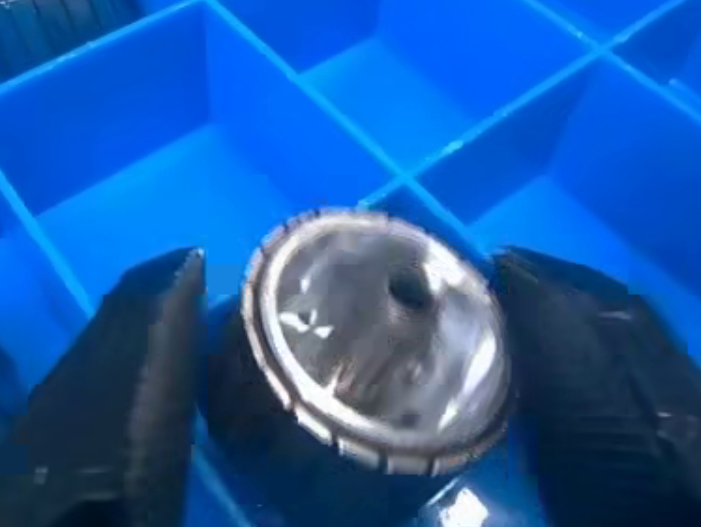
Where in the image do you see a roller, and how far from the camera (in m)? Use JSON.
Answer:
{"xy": [372, 346], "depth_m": 0.093}

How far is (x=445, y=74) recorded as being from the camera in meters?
0.178

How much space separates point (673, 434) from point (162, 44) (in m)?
0.114

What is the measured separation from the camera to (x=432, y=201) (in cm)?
12.4

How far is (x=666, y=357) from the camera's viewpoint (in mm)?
77

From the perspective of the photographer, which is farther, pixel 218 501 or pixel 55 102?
pixel 55 102

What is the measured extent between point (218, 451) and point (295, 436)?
0.019 metres

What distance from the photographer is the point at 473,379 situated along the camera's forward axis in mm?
93

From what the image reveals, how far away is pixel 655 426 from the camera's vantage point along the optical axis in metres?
0.069

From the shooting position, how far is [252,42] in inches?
5.49

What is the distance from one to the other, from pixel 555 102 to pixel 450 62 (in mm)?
36

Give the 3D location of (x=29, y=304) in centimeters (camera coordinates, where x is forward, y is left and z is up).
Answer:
(13.7, 6.2, -0.8)

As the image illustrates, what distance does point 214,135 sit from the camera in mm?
165

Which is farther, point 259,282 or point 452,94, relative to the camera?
point 452,94

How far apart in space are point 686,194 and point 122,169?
0.378 feet

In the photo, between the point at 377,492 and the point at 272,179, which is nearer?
the point at 377,492

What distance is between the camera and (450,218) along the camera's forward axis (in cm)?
12.3

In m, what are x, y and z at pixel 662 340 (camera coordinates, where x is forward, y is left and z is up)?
(0.079, -0.031, -0.008)
